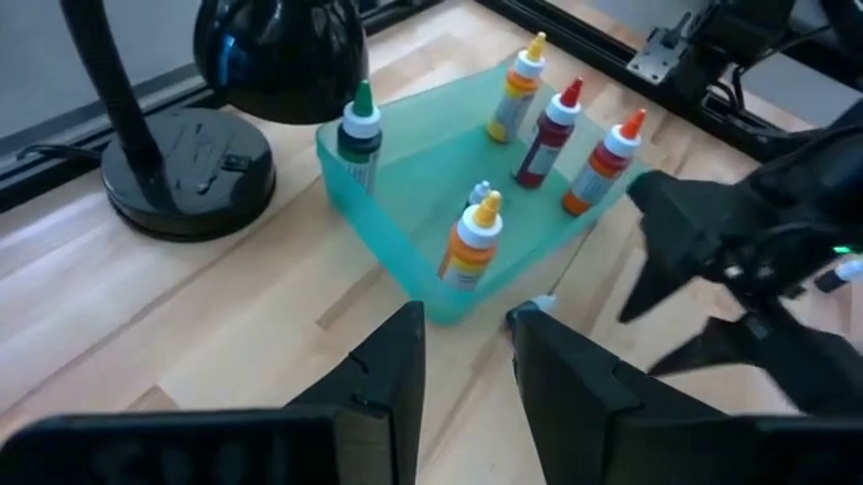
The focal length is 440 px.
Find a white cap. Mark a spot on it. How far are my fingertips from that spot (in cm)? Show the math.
Where the fingertips would meet: pixel (475, 323), depth ~ 11.0 cm
White cap: pixel (478, 236), depth ~ 28.1 cm
Forward = object depth - fingertip depth = 28.1 - 11.0 = 17.1 cm
Right of the fingertips ~ 1.7 cm
Down from the fingertips ~ -2.6 cm
Total distance = sqrt(forward**2 + right**2 + down**2) = sqrt(17.1**2 + 1.7**2 + (-2.6)**2) = 17.4 cm
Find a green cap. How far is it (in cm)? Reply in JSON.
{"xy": [364, 105], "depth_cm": 31.7}
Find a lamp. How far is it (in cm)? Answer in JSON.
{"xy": [279, 47], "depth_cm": 28.1}
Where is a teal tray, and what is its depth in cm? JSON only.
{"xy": [441, 155], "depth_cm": 45.3}
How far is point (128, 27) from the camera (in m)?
1.690
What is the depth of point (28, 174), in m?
0.325
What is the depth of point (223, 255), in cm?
33.8
